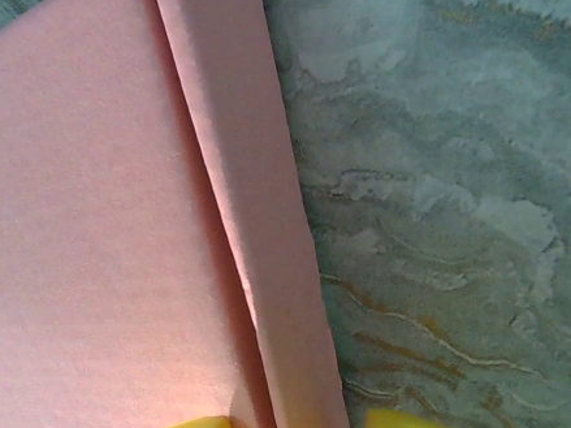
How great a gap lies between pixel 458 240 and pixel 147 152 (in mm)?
55

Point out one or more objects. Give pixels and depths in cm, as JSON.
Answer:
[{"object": "box", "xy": [43, 256], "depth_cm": 10.7}]

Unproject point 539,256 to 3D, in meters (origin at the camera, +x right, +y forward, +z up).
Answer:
(0.041, 0.081, -0.007)

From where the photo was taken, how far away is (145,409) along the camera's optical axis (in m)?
0.099

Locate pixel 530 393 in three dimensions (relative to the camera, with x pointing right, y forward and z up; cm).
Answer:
(4.3, 8.6, -3.1)

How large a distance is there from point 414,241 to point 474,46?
34mm

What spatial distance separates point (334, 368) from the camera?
0.340 feet

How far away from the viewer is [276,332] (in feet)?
0.282

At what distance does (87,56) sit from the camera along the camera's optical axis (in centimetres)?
9.0

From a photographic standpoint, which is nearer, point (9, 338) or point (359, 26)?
point (359, 26)

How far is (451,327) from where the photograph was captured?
0.301 feet

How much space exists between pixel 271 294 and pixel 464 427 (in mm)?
46

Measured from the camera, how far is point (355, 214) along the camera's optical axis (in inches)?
3.87

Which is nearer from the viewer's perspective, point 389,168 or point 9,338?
point 389,168

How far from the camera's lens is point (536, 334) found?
8.3 centimetres

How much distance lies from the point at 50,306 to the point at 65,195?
1.04 inches

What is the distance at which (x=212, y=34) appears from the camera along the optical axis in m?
0.083
